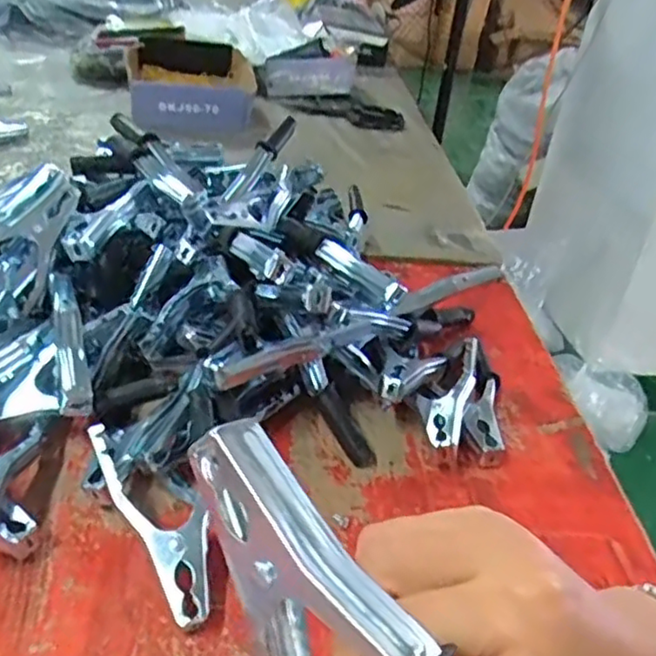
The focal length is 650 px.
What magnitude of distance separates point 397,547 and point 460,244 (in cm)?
66.9

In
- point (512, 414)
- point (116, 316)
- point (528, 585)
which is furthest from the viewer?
point (512, 414)

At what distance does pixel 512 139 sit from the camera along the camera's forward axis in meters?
2.610

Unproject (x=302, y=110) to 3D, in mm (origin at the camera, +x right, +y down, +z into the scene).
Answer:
(-48, -406, 1215)

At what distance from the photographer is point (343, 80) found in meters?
1.330

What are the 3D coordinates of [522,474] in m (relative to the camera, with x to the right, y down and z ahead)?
(0.149, 0.113, 0.501)

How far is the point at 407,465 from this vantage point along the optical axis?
50.0 centimetres

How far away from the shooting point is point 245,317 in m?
0.441

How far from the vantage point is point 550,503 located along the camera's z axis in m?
0.481

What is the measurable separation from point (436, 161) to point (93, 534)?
82.4 centimetres

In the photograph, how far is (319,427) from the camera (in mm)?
515

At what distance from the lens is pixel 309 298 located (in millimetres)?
450

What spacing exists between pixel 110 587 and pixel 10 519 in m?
0.073

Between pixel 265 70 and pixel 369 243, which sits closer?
pixel 369 243

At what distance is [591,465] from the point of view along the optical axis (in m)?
0.516

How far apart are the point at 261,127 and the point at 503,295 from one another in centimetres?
61.0

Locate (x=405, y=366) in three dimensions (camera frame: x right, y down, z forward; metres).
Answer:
(0.063, 0.031, 0.524)

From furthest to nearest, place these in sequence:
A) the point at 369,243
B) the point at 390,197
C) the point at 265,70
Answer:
the point at 265,70 → the point at 390,197 → the point at 369,243

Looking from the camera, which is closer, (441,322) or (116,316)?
(116,316)

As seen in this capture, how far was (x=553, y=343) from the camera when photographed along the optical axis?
188.1cm

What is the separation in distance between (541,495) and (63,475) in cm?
34.5

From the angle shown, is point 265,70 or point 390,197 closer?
point 390,197

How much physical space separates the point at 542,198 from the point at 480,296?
5.731ft
